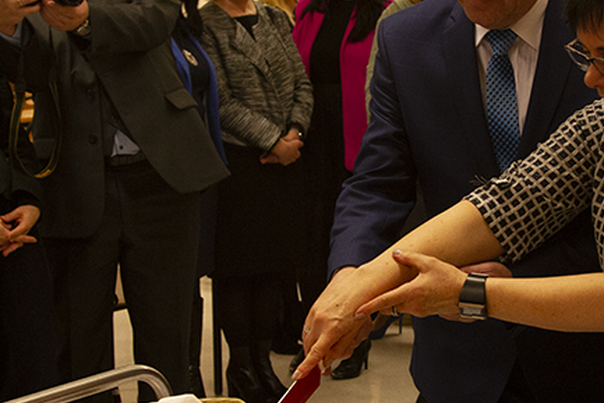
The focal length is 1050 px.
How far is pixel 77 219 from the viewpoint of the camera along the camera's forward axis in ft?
10.3

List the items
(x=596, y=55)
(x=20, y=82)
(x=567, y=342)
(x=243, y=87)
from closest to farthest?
(x=596, y=55) < (x=567, y=342) < (x=20, y=82) < (x=243, y=87)

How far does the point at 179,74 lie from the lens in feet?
11.3

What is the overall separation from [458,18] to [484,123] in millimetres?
198

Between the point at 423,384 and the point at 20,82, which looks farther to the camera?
the point at 20,82

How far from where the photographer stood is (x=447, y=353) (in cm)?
184

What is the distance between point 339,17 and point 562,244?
9.94 ft

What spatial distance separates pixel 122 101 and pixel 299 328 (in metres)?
2.04

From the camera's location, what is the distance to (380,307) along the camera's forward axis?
1.46 meters

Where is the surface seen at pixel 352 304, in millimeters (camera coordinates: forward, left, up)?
(1492, -72, -148)

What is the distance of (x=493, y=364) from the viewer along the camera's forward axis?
1.77 m

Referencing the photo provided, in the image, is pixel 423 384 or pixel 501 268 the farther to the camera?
pixel 423 384

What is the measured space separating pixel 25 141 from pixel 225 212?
129 cm

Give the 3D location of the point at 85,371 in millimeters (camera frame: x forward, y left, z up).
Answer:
(3279, 663, -525)

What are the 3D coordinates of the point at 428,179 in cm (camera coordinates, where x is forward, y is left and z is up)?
(188, -23, 4)

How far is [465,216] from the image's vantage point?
5.32 feet

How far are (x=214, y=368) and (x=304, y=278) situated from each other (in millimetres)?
582

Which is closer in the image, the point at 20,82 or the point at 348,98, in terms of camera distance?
the point at 20,82

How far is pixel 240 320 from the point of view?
4.28m

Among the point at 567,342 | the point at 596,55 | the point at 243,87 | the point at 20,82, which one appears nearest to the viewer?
the point at 596,55

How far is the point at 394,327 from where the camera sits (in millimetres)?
5683

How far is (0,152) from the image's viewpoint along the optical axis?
2.93 metres

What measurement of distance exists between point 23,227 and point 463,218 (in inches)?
62.0
